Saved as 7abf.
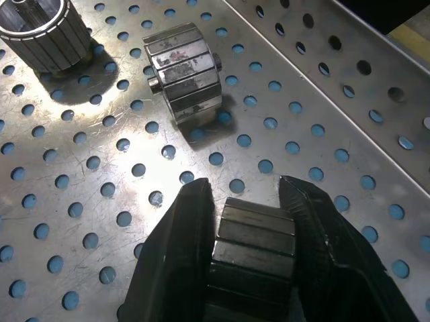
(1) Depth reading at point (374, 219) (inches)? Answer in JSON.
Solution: {"answer_in": 4.2}
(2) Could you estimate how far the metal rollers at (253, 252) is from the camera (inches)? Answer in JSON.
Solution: {"answer_in": 3.0}
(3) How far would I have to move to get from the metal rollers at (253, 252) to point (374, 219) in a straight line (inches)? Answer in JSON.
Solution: {"answer_in": 2.5}
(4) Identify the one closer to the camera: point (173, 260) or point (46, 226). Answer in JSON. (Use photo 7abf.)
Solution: {"answer": "point (173, 260)"}
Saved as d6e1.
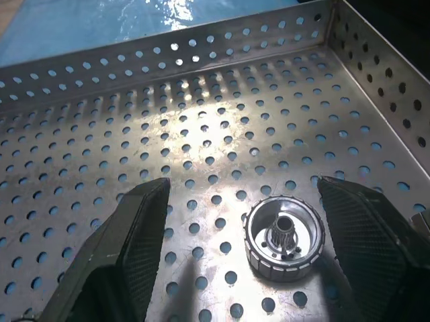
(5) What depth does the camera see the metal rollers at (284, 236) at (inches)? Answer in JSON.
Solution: {"answer_in": 4.6}
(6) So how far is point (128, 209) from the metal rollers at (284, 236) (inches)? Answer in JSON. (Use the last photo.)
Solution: {"answer_in": 2.9}
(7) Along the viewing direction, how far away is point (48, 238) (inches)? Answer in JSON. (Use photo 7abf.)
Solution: {"answer_in": 4.2}
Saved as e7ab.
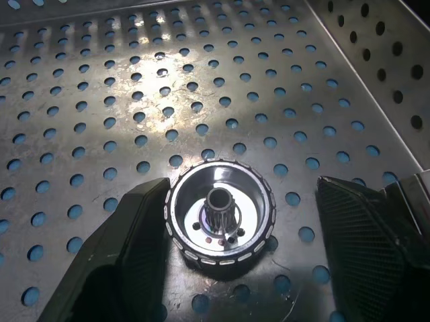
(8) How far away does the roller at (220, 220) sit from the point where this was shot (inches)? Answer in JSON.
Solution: {"answer_in": 3.4}
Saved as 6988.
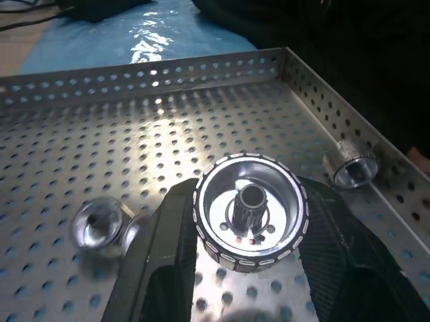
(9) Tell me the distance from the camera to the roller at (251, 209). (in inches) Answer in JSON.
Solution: {"answer_in": 3.0}
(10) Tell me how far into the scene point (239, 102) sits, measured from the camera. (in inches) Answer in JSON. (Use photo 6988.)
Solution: {"answer_in": 12.5}
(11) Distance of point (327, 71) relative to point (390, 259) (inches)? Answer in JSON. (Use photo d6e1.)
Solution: {"answer_in": 7.5}
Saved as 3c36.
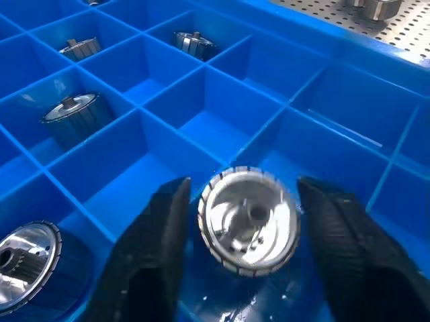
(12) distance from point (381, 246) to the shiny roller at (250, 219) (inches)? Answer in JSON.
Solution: {"answer_in": 1.7}
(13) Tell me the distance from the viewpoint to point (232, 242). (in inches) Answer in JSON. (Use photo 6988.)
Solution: {"answer_in": 3.3}
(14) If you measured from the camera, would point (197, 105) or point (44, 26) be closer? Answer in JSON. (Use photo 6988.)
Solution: {"answer": "point (197, 105)"}
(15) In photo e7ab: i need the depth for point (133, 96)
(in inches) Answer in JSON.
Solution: {"answer_in": 5.9}
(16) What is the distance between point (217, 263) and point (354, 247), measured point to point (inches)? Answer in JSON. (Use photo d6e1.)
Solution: {"answer_in": 3.1}
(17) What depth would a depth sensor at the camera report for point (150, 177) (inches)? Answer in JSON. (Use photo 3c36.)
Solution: {"answer_in": 6.0}
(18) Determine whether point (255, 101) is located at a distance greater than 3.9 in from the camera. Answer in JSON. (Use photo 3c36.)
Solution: {"answer": true}
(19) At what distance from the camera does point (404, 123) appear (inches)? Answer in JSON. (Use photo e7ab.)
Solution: {"answer_in": 4.8}
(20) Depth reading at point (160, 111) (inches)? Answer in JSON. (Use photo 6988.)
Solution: {"answer_in": 12.2}
